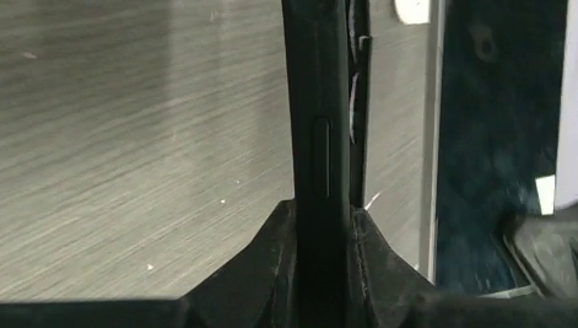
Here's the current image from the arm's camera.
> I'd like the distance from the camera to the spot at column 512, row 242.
21.9 cm.
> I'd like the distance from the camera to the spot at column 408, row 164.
45.5 cm.
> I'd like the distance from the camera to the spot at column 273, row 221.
12.7 cm.
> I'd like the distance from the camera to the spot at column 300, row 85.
10.5 cm.
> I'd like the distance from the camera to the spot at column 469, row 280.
22.2 cm.
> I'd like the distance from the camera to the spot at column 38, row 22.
14.9 cm.
